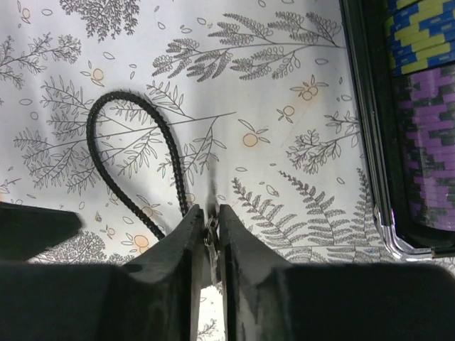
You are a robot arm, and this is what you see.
The along-axis distance from the fingertips to the black braided loop lock works out to 8.4 centimetres.
Horizontally, the black braided loop lock is offset from the gripper to the left.
